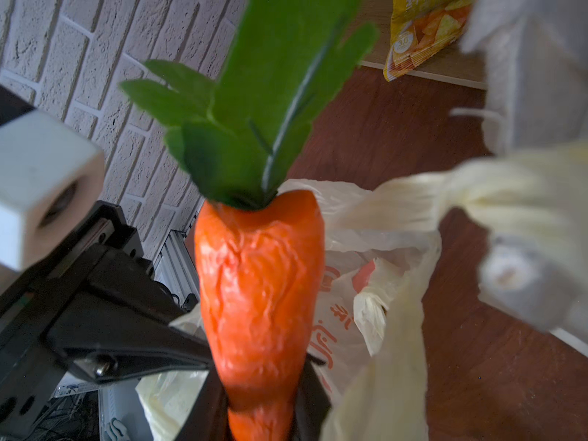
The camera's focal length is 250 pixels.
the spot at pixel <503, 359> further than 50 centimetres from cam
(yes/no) no
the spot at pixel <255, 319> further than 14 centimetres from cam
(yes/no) no
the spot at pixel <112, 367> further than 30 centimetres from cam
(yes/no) no
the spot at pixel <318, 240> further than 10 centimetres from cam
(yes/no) no
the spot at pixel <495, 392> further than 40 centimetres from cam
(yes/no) no
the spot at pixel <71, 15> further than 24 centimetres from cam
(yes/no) yes
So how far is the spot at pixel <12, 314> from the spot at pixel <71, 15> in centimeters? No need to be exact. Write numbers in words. fifty centimetres
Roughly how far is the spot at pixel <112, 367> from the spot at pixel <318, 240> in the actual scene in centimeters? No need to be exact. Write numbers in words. thirteen centimetres
